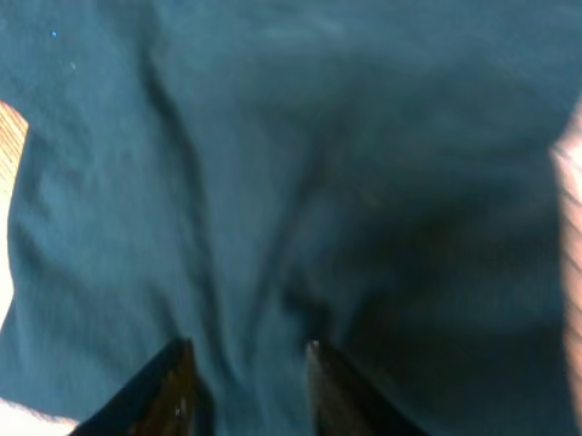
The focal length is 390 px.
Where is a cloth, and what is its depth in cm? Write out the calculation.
Pixel: (277, 182)
Edge pixels: (9, 218), (559, 218)
Size in the image = 559 - 9 = 550 px
Actual size ≈ 21.3 cm
Distance = focal length × actual size / size in the image = 390 × 21.3 / 550 = 15.1 cm
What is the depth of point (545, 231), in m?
0.13
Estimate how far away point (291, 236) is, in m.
0.14
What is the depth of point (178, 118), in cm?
14.4
